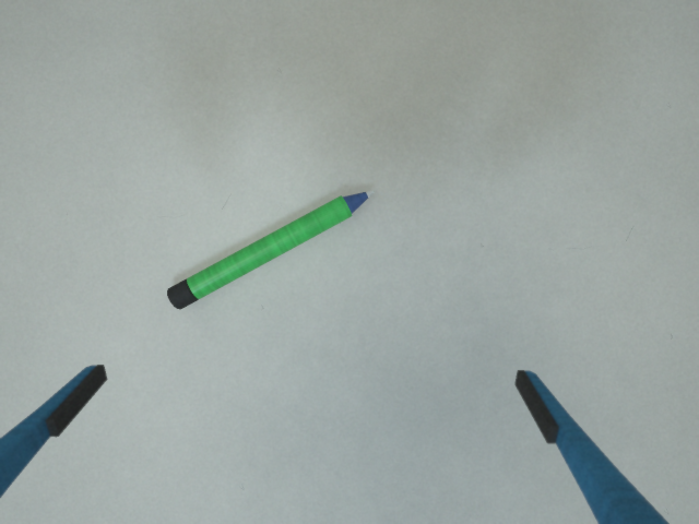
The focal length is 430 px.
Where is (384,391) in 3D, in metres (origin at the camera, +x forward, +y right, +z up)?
(0.207, 0.017, -0.063)

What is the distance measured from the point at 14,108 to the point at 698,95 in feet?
1.153

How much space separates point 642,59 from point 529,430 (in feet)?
0.665

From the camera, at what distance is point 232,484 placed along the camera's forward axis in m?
0.201

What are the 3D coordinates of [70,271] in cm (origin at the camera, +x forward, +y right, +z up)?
(20.6, -13.5, -0.4)

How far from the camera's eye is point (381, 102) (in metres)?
0.220

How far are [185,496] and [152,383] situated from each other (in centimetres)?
5.4

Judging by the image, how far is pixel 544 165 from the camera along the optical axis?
0.220 meters

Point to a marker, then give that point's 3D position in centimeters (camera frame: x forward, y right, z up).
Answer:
[264, 250], at (19.9, -3.9, 0.5)

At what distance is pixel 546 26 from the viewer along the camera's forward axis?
22.7 cm

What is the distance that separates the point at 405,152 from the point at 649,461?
19.4cm

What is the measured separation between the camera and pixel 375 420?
0.206m

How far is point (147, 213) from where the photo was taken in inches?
8.27

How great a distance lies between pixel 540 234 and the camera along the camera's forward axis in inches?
8.54

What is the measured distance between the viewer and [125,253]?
0.208m
